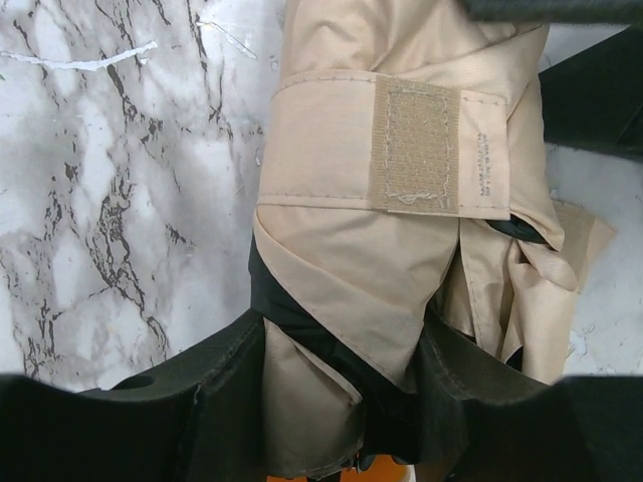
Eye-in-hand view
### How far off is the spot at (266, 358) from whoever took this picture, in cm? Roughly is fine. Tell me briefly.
The spot at (266, 358) appears at a camera distance of 11 cm.

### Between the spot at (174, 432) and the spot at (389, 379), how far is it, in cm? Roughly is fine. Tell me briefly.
The distance of the spot at (389, 379) from the spot at (174, 432) is about 5 cm.

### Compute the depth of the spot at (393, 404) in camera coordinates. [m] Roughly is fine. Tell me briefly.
In camera coordinates, the spot at (393, 404) has a depth of 0.10 m.

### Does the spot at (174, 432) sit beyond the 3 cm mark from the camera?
Yep.

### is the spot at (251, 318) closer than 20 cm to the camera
Yep.

